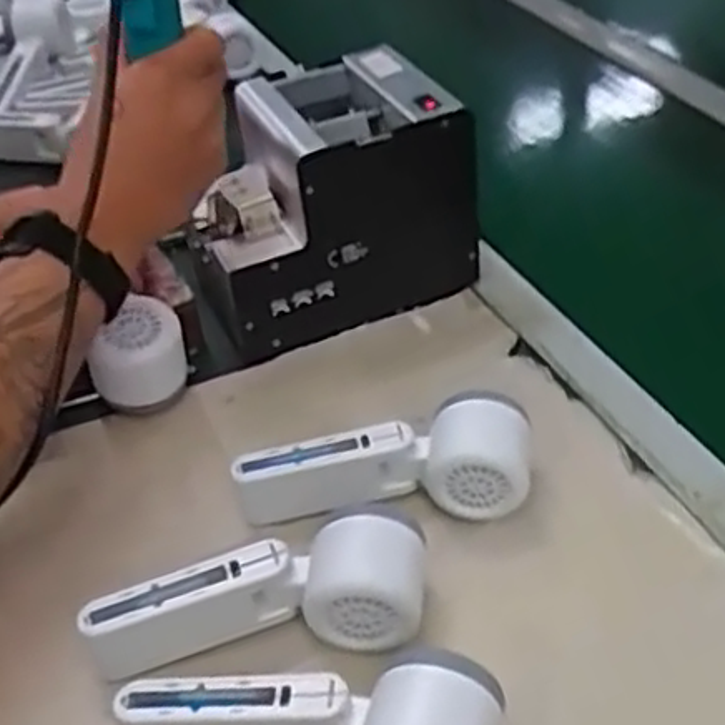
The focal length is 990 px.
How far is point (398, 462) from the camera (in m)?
0.541
